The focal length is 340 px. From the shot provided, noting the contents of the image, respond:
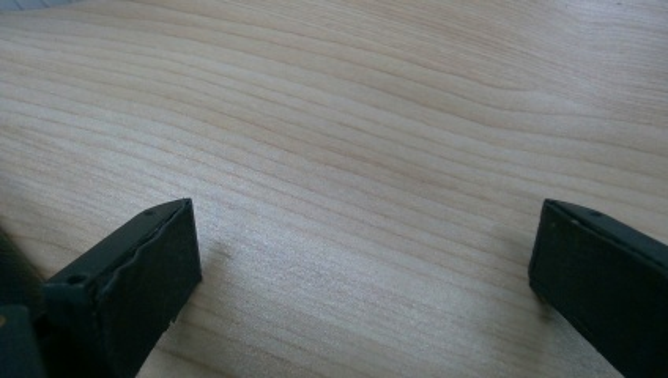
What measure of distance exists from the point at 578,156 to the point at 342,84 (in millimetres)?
83

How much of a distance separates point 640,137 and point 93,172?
181mm

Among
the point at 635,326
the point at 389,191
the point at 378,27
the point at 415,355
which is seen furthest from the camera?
the point at 378,27

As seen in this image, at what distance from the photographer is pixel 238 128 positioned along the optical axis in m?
0.116

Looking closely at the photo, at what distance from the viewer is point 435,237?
9.9 centimetres

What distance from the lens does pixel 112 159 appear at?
111 mm

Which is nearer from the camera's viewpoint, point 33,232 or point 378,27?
point 33,232

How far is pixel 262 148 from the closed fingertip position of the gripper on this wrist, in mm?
39

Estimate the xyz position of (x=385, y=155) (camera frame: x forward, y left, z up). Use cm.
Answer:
(11.1, -1.7, 1.1)

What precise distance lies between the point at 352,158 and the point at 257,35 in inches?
2.71

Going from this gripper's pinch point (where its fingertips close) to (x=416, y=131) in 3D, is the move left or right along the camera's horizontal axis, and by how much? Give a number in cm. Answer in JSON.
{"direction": "right", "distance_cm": 1.9}

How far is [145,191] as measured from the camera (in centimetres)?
10.6

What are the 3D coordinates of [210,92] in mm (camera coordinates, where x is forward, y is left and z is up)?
(124, 44, 35)

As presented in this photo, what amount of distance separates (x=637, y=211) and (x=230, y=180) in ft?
0.407

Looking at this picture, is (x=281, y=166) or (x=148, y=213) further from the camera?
(x=281, y=166)

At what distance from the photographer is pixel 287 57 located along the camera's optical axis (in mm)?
131

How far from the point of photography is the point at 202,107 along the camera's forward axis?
120mm

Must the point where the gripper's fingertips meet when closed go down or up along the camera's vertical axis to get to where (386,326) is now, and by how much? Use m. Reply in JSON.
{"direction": "down", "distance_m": 0.027}

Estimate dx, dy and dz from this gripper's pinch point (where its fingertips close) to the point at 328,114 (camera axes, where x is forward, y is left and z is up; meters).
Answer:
(0.006, 0.010, 0.035)

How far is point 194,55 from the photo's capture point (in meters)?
0.132

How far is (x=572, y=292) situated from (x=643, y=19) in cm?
13.9

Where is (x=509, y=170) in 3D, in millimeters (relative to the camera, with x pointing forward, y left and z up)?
(109, -56, 6)

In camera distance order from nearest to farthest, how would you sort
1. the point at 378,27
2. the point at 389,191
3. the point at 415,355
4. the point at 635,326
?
1. the point at 635,326
2. the point at 415,355
3. the point at 389,191
4. the point at 378,27

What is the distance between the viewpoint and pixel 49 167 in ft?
0.359

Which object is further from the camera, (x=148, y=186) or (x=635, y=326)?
(x=148, y=186)

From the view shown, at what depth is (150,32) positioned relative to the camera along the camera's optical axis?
0.453 feet

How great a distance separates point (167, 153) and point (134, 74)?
41 millimetres
